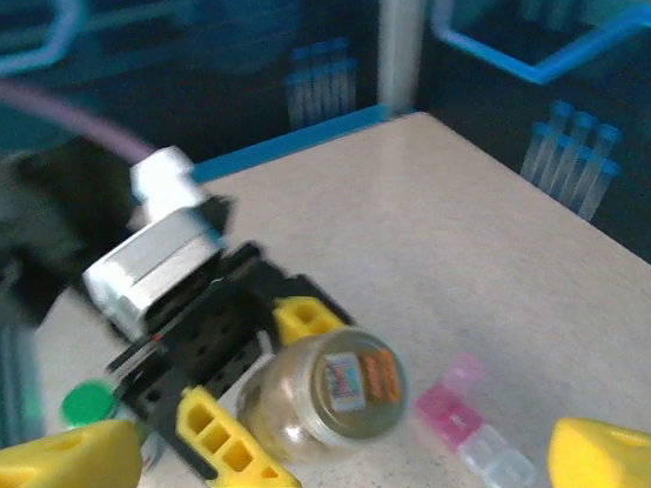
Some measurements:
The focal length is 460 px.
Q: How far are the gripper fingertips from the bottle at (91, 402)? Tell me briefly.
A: It's 13.0 inches.
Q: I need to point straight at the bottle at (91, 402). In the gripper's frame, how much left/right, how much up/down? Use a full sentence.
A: It's 7.6 inches left and 6.9 inches down in the gripper's frame.
